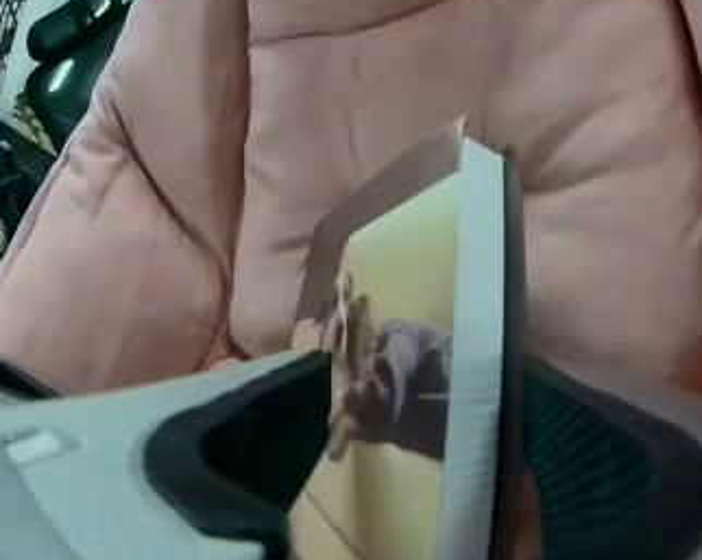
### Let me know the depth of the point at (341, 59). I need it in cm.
It's about 21.4 cm away.

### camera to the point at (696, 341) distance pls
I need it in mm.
Depth: 90 mm.

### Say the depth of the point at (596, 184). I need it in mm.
112 mm from the camera.

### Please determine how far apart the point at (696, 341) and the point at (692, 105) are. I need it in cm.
I get 10.1 cm.

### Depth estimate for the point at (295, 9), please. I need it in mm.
Looks like 216 mm.

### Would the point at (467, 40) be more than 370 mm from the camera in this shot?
Nope

